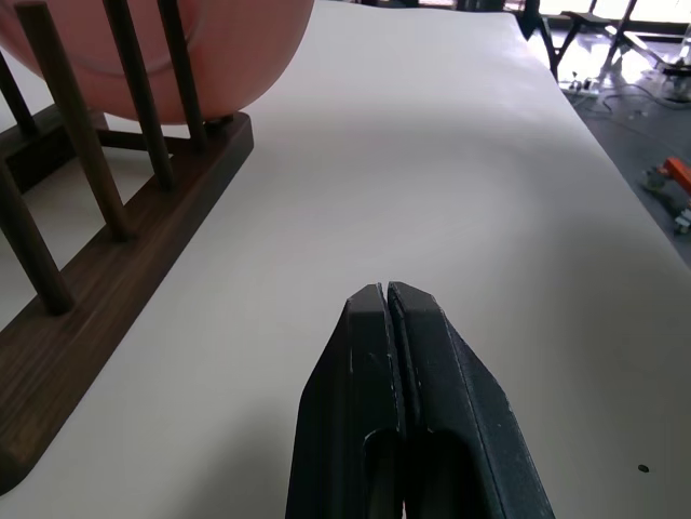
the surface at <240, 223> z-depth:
8.1 in
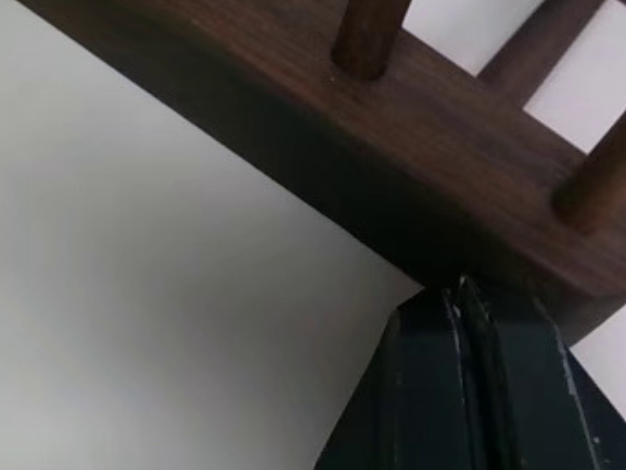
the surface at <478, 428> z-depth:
2.5 in
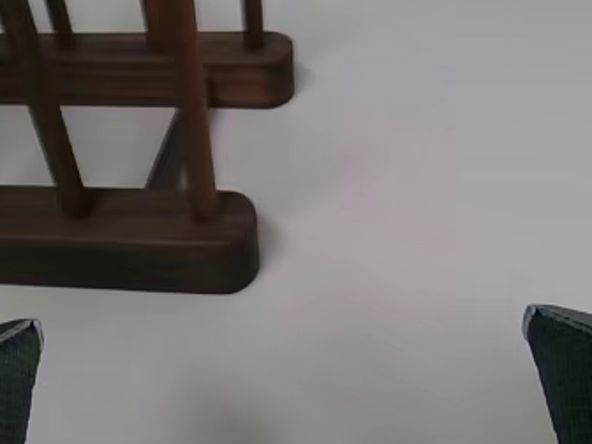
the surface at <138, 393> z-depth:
6.5 in
